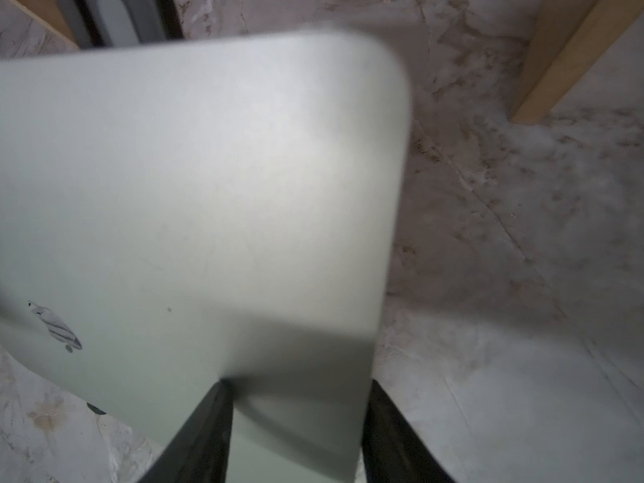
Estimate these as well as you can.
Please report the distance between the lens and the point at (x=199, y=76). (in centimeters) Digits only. 4.6
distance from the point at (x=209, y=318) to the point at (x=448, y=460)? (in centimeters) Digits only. 17.0
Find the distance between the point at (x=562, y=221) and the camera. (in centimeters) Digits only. 16.8
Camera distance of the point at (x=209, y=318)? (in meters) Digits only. 0.079
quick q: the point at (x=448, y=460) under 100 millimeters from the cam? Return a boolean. false
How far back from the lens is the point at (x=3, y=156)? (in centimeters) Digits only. 7.0
